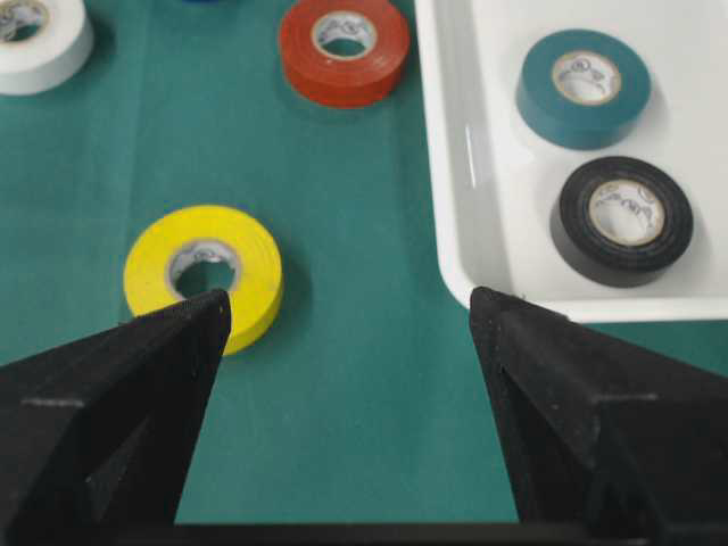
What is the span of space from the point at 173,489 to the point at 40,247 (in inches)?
10.92

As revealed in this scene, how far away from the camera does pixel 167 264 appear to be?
342 mm

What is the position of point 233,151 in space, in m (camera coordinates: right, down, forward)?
(-0.067, -0.071, 0.394)

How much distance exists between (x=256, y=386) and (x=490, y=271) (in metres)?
0.127

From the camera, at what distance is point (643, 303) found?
319mm

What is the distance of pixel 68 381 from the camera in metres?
0.098

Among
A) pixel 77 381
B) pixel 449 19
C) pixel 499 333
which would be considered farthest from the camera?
pixel 449 19

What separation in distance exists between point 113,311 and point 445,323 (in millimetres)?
158

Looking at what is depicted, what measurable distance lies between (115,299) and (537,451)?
275 mm

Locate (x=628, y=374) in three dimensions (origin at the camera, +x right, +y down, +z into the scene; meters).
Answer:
(0.035, 0.012, 0.097)

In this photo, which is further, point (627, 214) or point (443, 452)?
point (627, 214)

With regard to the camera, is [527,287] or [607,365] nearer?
[607,365]

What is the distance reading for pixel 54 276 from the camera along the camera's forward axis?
359 mm

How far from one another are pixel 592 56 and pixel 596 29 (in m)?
0.051

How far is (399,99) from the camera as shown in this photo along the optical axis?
0.412m

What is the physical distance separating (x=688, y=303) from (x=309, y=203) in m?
0.186

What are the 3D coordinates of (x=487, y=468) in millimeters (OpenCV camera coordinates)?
(56, 81, 325)

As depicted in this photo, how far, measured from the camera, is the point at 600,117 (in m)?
0.384

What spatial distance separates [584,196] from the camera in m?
0.367

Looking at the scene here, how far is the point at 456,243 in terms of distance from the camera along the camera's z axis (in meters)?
0.328

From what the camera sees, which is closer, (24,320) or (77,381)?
(77,381)

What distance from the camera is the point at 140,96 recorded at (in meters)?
0.408

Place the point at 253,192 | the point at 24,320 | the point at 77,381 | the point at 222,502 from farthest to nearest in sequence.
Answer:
the point at 253,192 > the point at 24,320 > the point at 222,502 > the point at 77,381
